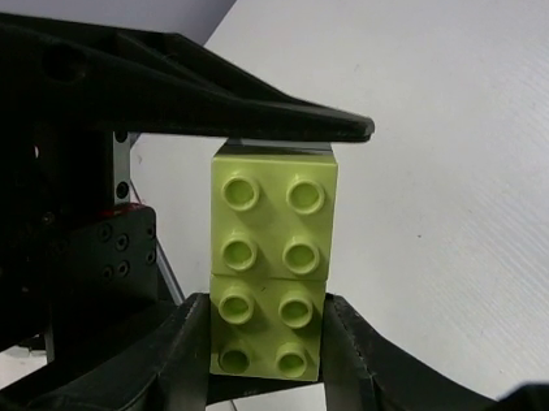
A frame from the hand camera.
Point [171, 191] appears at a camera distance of 60.5 cm.
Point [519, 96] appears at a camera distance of 36.9 cm.
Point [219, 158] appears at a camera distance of 12.6 cm.
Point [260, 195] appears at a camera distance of 12.8 cm.
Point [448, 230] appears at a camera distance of 37.5 cm.
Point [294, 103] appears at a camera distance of 13.9 cm.
